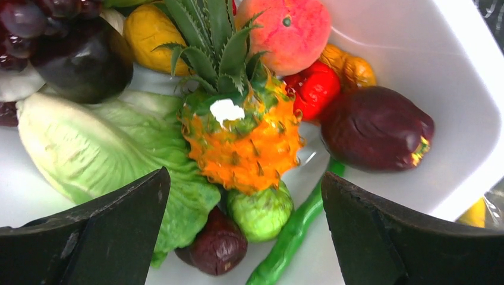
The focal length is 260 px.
1. For this image, determine the depth of the peach. A rough figure will do.
200 mm.
2. Which way must you shift to be aligned with the peach: left or right?
Right.
